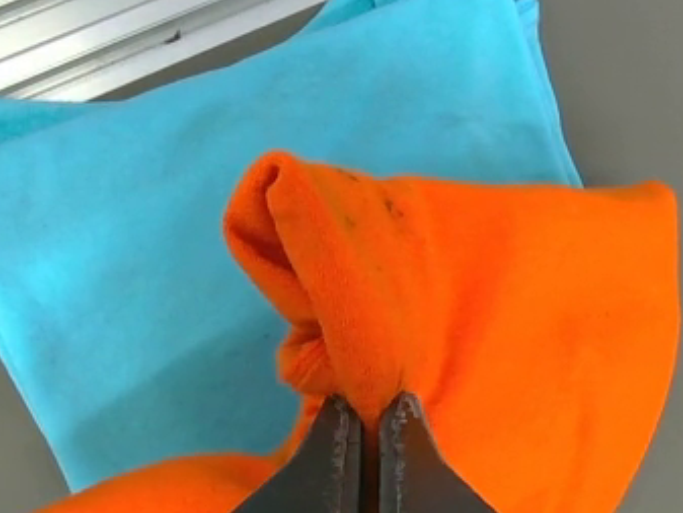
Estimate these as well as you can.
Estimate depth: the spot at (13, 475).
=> 28.9 cm
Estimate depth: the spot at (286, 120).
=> 29.2 cm
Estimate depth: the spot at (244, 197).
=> 15.2 cm
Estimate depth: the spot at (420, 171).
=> 30.2 cm
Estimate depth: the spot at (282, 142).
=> 29.1 cm
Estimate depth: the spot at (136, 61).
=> 32.3 cm
